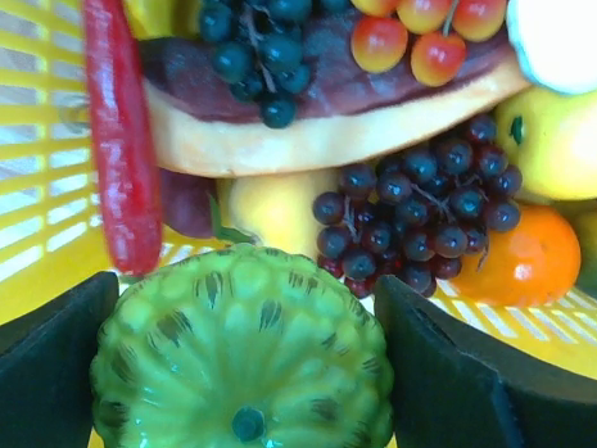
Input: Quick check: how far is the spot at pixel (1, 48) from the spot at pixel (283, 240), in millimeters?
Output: I'd say 167 mm.
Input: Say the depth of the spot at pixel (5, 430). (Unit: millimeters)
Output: 81 mm from the camera.
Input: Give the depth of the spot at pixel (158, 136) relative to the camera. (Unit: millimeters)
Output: 249 mm from the camera.
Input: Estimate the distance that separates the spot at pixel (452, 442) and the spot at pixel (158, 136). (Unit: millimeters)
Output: Roughly 205 mm in a straight line.
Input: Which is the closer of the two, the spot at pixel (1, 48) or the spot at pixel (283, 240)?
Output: The spot at pixel (1, 48) is closer to the camera.
